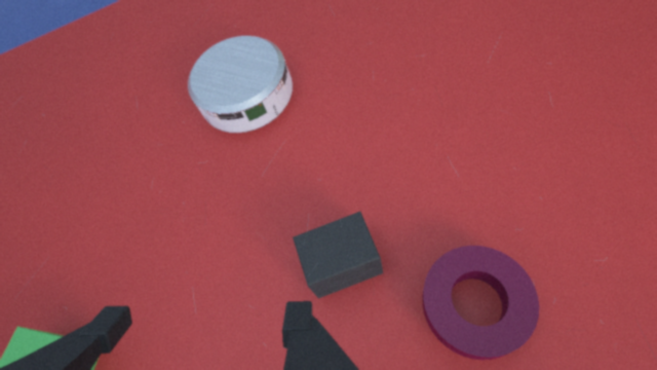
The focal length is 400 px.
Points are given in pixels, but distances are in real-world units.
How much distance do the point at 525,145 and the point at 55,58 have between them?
1.571 feet

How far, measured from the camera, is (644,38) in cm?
32.4

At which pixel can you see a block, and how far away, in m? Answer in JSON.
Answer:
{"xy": [338, 255], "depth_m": 0.244}

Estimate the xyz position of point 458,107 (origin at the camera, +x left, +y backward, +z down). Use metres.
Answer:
(-0.104, -0.323, -0.062)

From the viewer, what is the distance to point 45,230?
0.335 m

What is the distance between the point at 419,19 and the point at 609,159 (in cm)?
20.0

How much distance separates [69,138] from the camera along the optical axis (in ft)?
1.248

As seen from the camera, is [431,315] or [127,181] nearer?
[431,315]

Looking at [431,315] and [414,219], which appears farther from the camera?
[414,219]

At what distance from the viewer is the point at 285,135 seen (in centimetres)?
33.9

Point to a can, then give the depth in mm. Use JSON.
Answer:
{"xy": [240, 83], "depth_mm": 327}

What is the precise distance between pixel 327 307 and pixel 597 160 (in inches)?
8.42

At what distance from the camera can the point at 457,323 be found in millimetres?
231

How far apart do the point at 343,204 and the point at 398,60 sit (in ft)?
0.479

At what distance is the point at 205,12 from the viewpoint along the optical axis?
0.434 meters

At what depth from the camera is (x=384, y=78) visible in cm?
35.0

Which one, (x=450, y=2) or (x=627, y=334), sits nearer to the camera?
(x=627, y=334)

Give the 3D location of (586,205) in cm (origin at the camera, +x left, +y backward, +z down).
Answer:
(-17.3, -27.0, 1.3)

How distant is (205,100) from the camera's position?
12.80 inches
